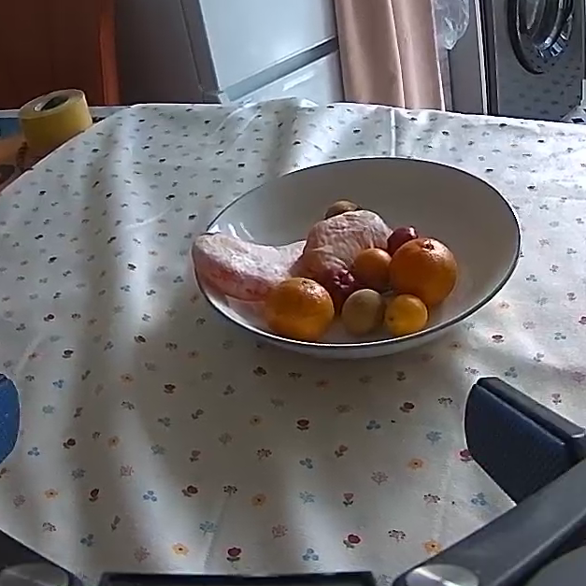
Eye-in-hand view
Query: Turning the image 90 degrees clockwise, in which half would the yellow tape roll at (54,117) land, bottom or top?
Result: top
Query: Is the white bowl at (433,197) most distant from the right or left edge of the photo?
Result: left
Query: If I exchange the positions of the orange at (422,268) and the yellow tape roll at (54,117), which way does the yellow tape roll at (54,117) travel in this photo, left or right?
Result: right
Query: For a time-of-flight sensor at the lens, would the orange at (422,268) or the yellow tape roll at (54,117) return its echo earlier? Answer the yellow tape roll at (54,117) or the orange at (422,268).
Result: the orange
